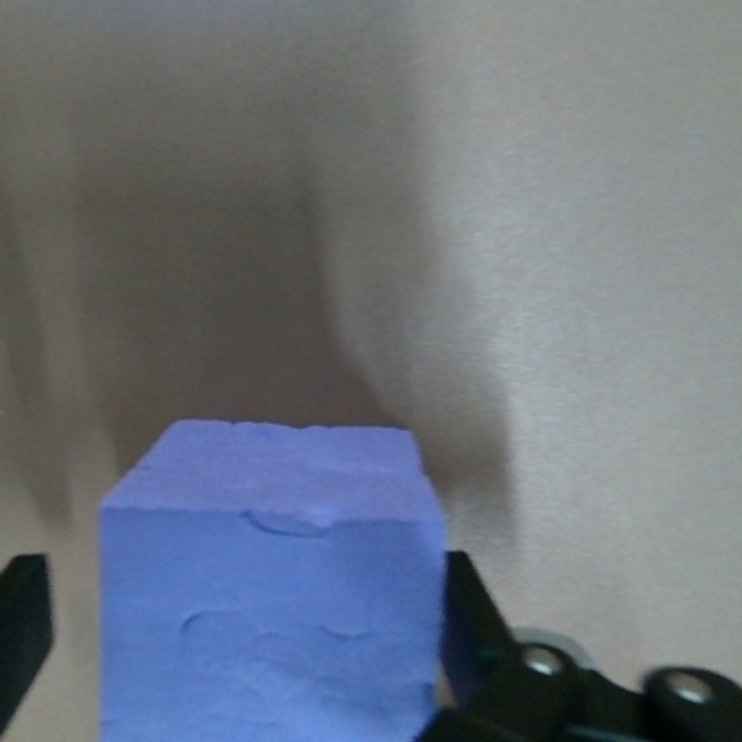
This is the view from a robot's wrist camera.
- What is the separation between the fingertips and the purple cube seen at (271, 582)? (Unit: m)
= 0.057
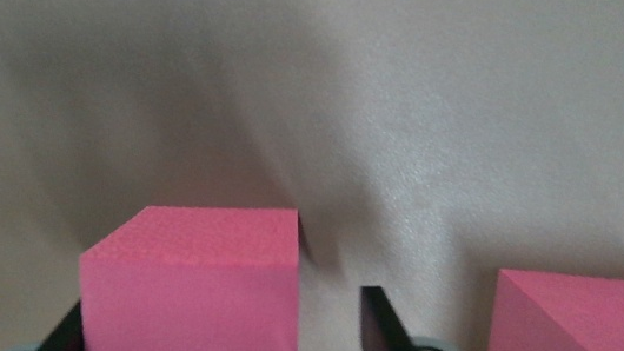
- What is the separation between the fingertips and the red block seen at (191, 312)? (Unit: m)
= 0.049
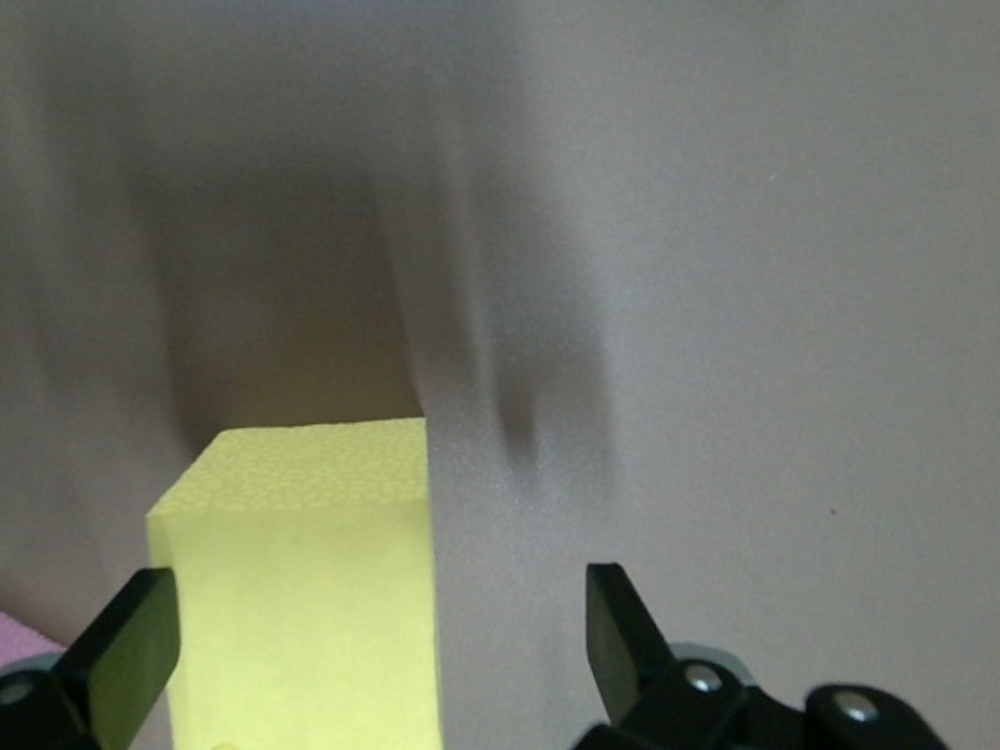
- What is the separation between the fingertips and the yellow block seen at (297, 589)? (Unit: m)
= 0.029
